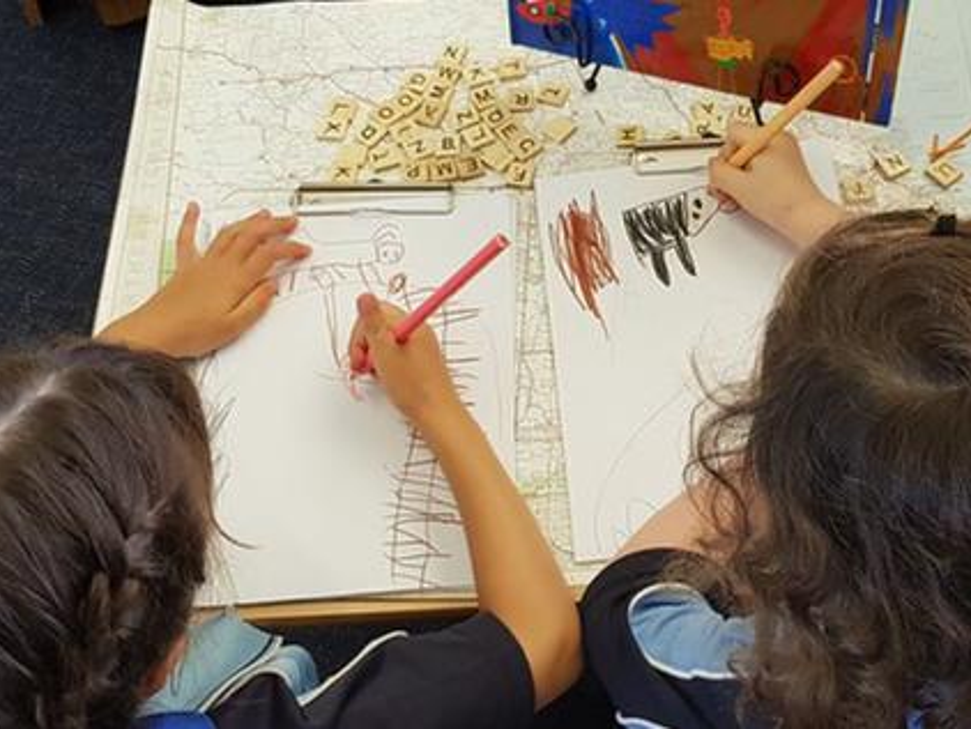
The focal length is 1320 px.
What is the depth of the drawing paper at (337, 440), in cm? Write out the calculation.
Opposite edges: (355, 213), (355, 596)
Physical size ≈ 28.0 cm
Apparent size = 596 - 213 = 383 px
Distance from the camera = focal length · physical size / apparent size = 1320 · 28.0 / 383 = 96.5 cm
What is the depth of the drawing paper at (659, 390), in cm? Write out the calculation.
Opposite edges: (568, 175), (604, 563)
Physical size ≈ 29.6 cm
Apparent size = √((604 - 568)² + (563 - 175)²) = 390 px
Distance from the camera = focal length · physical size / apparent size = 1320 · 29.6 / 390 = 100.2 cm
